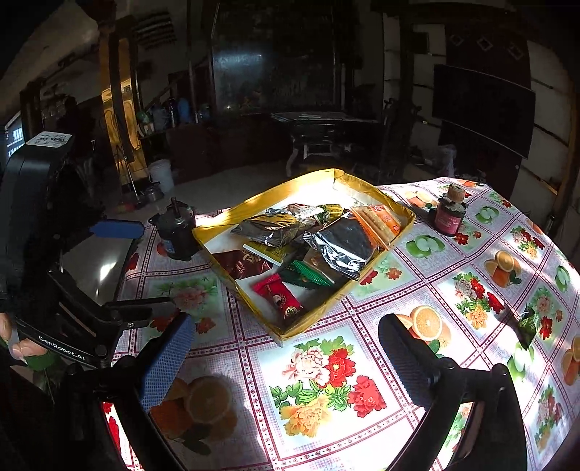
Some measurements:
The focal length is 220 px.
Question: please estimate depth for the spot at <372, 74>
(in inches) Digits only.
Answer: 89.2

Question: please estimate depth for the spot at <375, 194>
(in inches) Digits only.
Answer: 14.6

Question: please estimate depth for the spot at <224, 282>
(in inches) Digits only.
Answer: 9.8

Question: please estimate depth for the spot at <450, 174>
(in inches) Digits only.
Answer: 65.8

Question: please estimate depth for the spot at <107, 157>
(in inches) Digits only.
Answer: 82.4

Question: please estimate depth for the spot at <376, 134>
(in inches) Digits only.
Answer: 60.5

